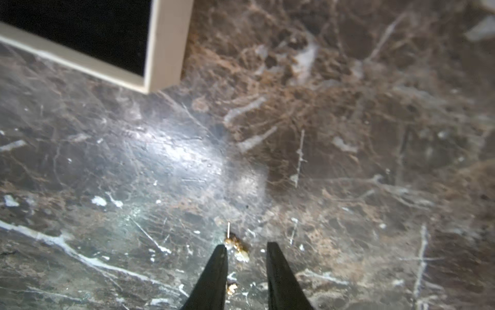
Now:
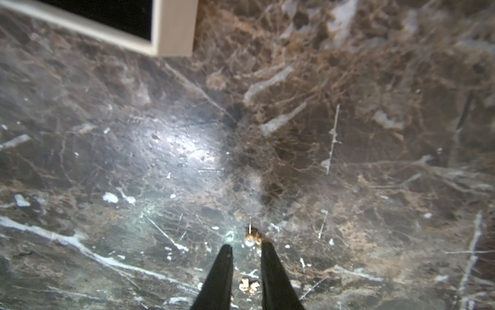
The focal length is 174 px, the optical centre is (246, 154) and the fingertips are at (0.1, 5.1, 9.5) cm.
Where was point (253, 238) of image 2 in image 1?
[231, 243]
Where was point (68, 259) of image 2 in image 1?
[52, 259]
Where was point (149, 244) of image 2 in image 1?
[134, 246]
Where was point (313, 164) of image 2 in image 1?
[283, 178]
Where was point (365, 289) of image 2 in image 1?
[334, 292]
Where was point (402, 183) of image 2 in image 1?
[359, 197]
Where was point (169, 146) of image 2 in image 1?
[156, 157]
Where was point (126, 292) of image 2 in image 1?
[108, 292]
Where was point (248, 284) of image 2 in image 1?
[227, 286]
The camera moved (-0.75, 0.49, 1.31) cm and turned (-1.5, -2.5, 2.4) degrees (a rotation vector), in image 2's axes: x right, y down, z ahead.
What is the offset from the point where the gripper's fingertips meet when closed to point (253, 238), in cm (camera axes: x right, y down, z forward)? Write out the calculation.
Match in image 1: (231, 243)
Lens distortion: small
Corrected for the turn = (231, 243) rotated by (1.5, 2.5, -2.4) degrees = (242, 238)
Shift in x = 242 - 253 = -11 px
Pixels from centre = 242 - 246 = -4 px
Depth = (focal length · move right - pixels from centre · move ahead) / shift = (174 · (-0.75) - (-4) · 1.31) / (-11) = (-130.5 - (-5.24)) / (-11) = -125.26 / (-11) = 11.4 cm
Right of the camera ≈ 0.5 cm
Down from the camera ≈ 5.2 cm
From the fingertips = (right, down, depth) - fingertips = (0.5, 5.2, 11.4) - (0.1, 5.1, 9.5) = (0.4, 0.1, 1.9) cm
Between the fingers? no
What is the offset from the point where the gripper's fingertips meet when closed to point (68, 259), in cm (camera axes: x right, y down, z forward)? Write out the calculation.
Match in image 1: (52, 259)
Lens distortion: small
Corrected for the turn = (52, 259) rotated by (1.5, 2.5, -2.4) degrees = (75, 256)
Shift in x = 75 - 68 = 7 px, too small to triangulate
Depth by eye ≈ 14.1 cm
Right of the camera ≈ -14.5 cm
Down from the camera ≈ 8.0 cm
From the fingertips = (right, down, depth) - fingertips = (-14.5, 8.0, 14.1) - (0.1, 5.1, 9.5) = (-14.6, 2.9, 4.6) cm
Between the fingers? no
